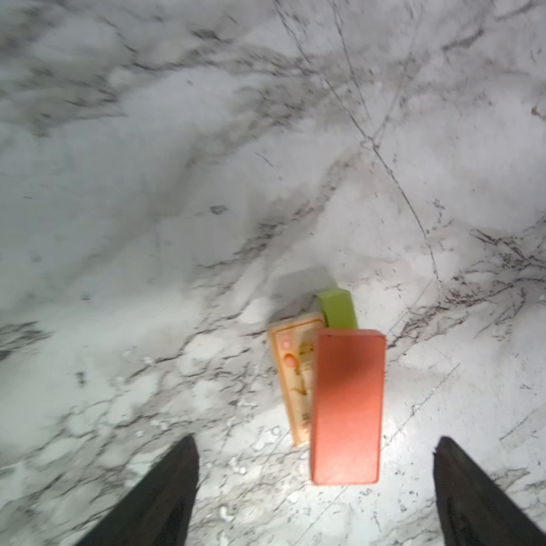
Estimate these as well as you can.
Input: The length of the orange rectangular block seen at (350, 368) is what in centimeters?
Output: It comes to about 6.1 cm.
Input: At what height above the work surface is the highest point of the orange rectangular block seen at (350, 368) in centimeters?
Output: It reaches 5.9 cm.
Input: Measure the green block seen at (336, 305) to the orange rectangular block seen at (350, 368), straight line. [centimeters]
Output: Around 3.6 cm, point to point.
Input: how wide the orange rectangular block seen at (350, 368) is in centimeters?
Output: Maybe 2.9 cm.
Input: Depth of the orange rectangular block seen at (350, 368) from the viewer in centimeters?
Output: 12.8 cm or so.
